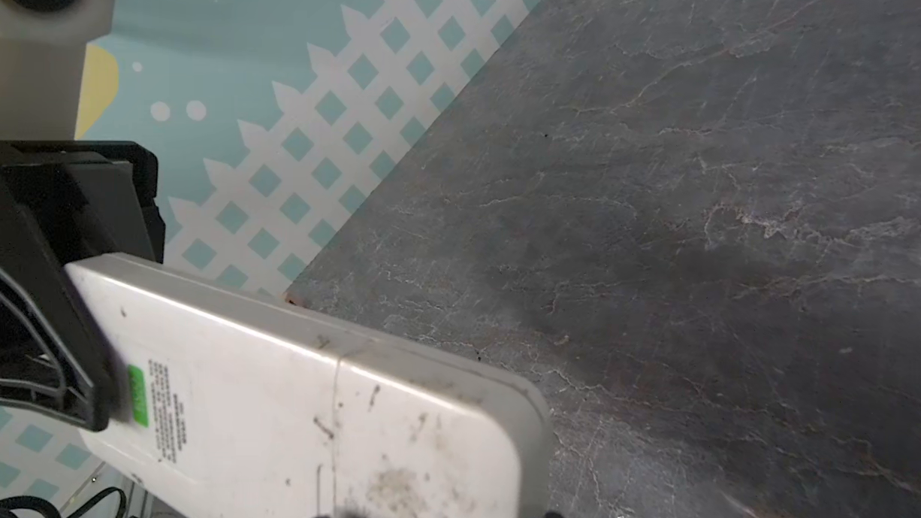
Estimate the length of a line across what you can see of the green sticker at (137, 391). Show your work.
Physical size: about 1.5 cm
Edge pixels: (135, 366), (141, 425)
Size in the image = sqrt((141 - 135)^2 + (425 - 366)^2) = 59 px
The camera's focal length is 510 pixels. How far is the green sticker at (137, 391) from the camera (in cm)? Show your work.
Distance = focal length * physical size / size in the image = 510 * 1.5 / 59 = 13.0 cm
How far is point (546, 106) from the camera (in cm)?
44.2
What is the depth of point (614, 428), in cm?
22.1
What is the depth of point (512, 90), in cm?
50.8
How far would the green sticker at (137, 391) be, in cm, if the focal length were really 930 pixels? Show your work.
Distance = focal length * physical size / size in the image = 930 * 1.5 / 59 = 23.6 cm
